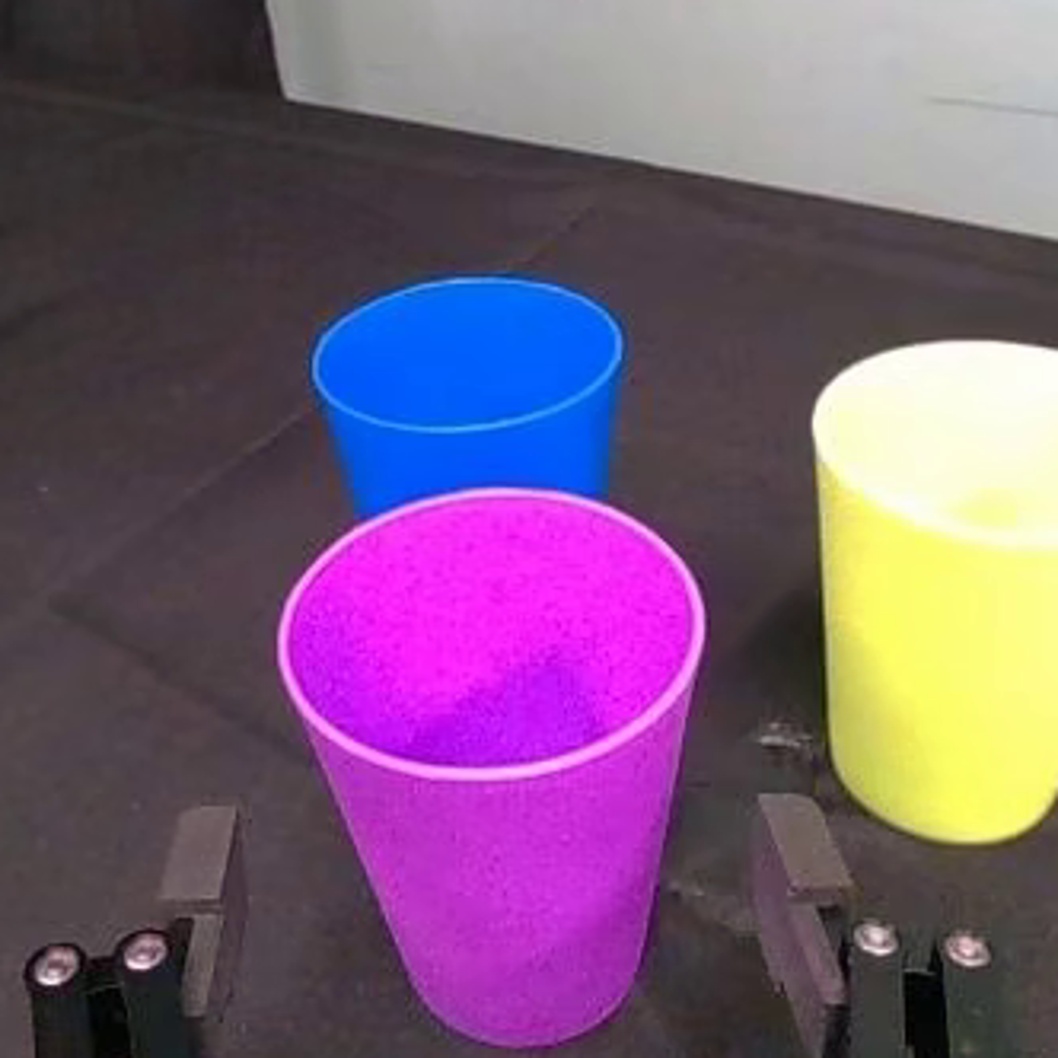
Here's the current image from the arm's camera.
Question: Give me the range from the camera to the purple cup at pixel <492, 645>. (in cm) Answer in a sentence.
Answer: The purple cup at pixel <492, 645> has a depth from the camera of 22.7 cm.

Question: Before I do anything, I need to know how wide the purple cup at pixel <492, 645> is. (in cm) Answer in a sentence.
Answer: The width of the purple cup at pixel <492, 645> is 5.6 cm.

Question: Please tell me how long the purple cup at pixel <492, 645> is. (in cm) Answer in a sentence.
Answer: Measured end to end, the purple cup at pixel <492, 645> is approximately 8.8 cm.

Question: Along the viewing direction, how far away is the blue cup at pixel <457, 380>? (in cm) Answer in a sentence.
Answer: The picture puts the blue cup at pixel <457, 380> at a depth of 29.5 cm.

